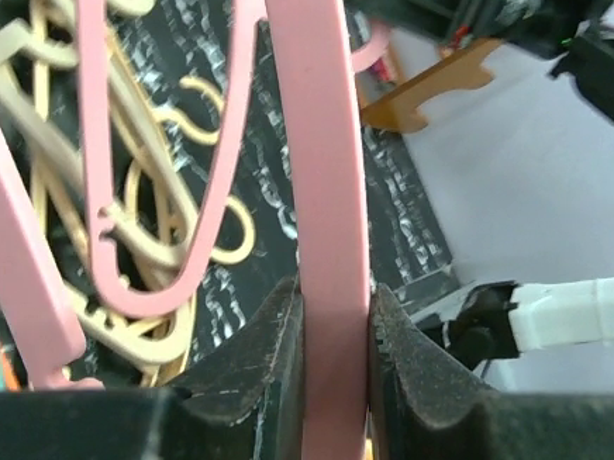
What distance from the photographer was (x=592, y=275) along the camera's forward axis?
0.81 m

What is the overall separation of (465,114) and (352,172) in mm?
834

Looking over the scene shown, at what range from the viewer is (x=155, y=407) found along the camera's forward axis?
0.04 m

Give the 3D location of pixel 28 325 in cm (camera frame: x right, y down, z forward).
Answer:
(-7.1, 2.5, 14.6)

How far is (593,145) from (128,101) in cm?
66.2

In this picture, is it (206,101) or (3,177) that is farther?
(206,101)

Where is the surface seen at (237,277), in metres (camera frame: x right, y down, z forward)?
(-0.061, 0.043, 0.501)

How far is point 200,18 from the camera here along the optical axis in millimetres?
596

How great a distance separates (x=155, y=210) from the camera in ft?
1.48

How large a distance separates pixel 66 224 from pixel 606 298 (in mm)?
478

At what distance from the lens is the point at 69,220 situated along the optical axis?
366mm

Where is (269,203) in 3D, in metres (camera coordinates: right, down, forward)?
(-0.038, -0.028, 0.575)

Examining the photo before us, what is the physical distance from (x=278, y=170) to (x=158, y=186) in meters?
0.18

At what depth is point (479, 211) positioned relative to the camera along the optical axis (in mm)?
896

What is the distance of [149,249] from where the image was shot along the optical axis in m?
0.39

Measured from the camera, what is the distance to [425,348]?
94 millimetres

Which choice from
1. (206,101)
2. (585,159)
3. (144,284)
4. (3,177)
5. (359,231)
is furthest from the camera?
(585,159)

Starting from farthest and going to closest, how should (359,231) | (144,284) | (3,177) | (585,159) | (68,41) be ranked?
(585,159) > (68,41) > (144,284) > (3,177) > (359,231)

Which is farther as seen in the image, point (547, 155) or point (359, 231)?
point (547, 155)

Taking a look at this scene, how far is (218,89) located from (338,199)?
0.49 metres

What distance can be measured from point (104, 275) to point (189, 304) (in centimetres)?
6.7

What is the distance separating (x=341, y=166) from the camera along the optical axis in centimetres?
11.6
